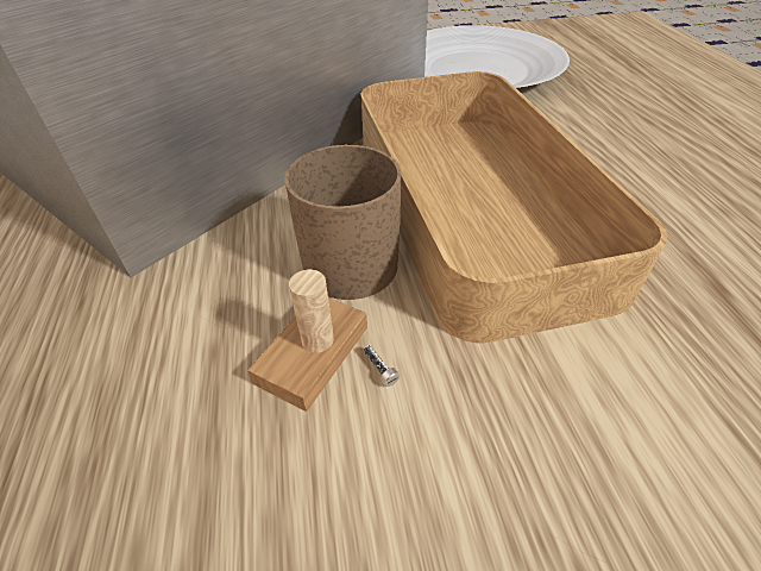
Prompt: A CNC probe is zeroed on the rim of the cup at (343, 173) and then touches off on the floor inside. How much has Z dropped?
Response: 7.6 centimeters

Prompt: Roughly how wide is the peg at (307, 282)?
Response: 2.0 centimeters

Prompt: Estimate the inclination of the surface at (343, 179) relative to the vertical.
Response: 0 deg

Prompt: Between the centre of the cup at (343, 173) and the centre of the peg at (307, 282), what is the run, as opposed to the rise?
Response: 8.6 centimeters

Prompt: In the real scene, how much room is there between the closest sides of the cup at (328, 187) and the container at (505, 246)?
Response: 0.9 centimeters

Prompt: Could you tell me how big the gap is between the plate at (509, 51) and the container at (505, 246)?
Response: 3.6 centimeters

